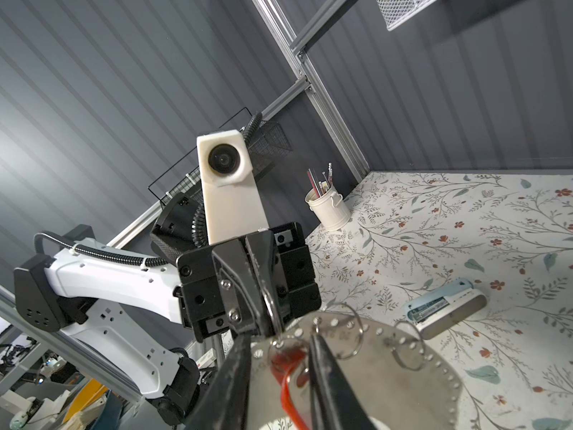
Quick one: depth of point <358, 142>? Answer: 86.6 centimeters from the camera.
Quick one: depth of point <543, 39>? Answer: 36.5 centimeters from the camera.
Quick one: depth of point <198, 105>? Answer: 69.3 centimeters from the camera.
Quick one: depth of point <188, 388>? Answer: 46.0 centimeters from the camera.
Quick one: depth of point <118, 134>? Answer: 62.9 centimeters from the camera.
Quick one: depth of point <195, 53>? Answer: 67.0 centimeters from the camera.
